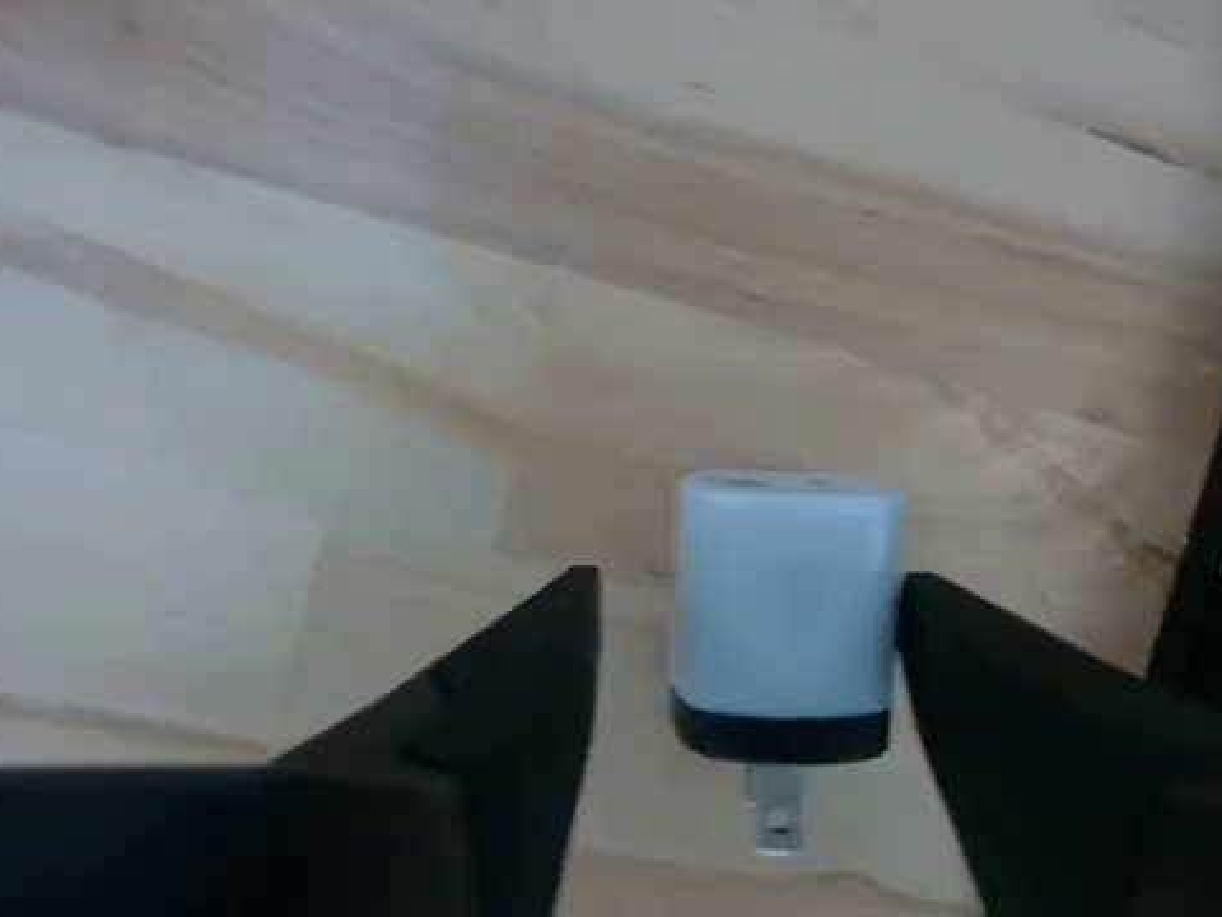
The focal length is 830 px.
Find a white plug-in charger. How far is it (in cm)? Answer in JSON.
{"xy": [790, 559], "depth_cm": 10.4}
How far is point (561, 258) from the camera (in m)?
0.122
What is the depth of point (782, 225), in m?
0.127
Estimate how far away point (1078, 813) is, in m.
0.067
